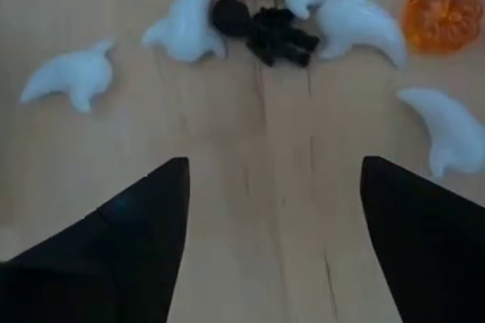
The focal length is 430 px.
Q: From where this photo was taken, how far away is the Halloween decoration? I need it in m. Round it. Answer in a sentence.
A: The range from the camera to the Halloween decoration is 0.13 m.
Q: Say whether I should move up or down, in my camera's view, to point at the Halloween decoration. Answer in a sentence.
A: To point right at the Halloween decoration, the image-frame shift for the gripper is up.
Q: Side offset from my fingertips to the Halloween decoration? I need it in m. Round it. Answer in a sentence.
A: Relative to the jaws, the side-to-side position of the Halloween decoration is 0.01 m right.
